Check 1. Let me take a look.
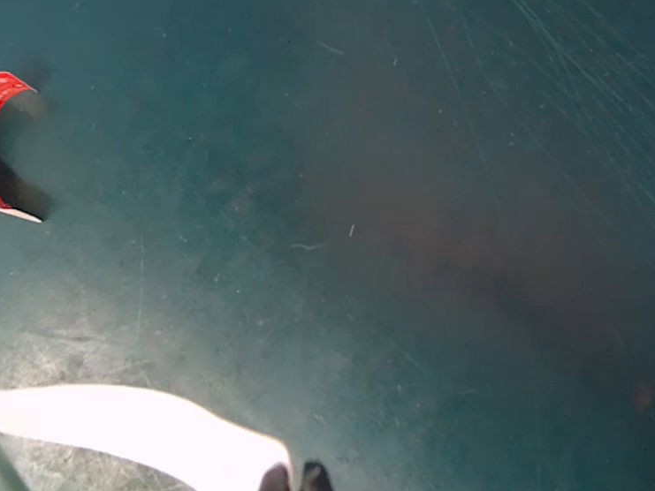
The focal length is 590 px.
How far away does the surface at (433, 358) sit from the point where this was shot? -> around 20.7 cm
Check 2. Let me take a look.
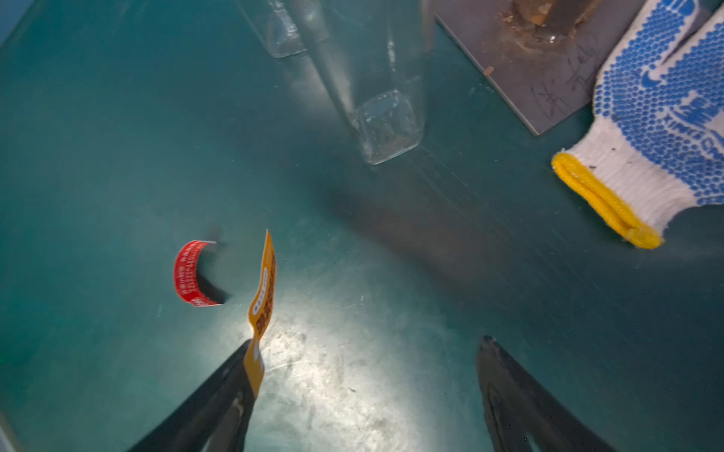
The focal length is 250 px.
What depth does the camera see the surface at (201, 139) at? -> around 24.8 cm
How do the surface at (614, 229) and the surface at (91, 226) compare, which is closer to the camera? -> the surface at (614, 229)
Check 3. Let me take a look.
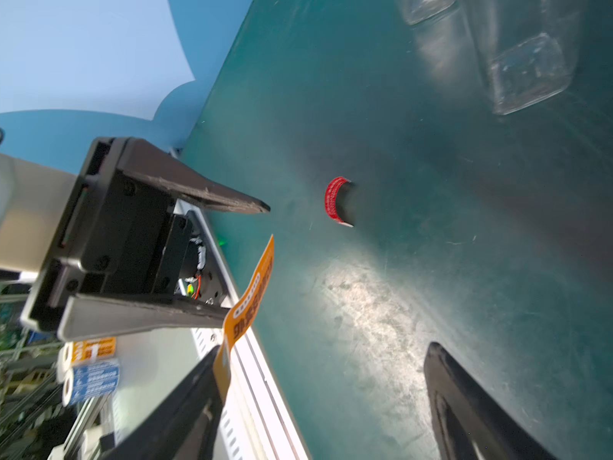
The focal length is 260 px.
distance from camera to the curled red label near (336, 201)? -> around 30.6 cm
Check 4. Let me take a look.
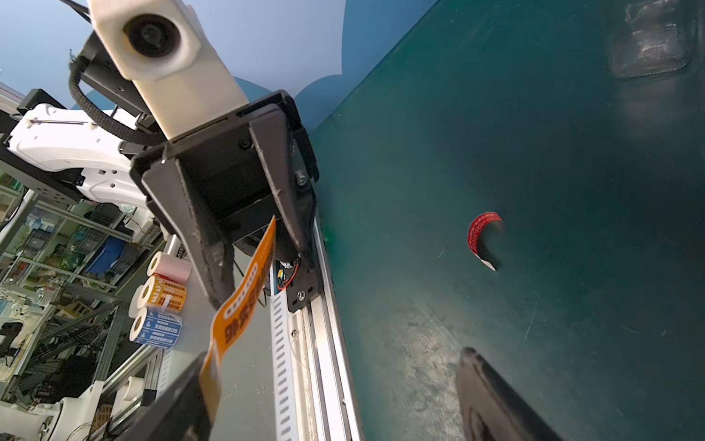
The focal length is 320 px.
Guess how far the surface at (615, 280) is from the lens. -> around 27.0 cm
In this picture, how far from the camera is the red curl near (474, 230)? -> around 35.6 cm
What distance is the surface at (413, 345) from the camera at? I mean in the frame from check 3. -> around 23.2 cm
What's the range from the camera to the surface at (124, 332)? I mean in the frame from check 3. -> around 14.2 cm
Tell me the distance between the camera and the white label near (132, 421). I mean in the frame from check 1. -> around 21.2 cm
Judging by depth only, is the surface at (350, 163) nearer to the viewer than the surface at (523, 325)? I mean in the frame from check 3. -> no
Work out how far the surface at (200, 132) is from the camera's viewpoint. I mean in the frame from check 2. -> around 25.0 cm
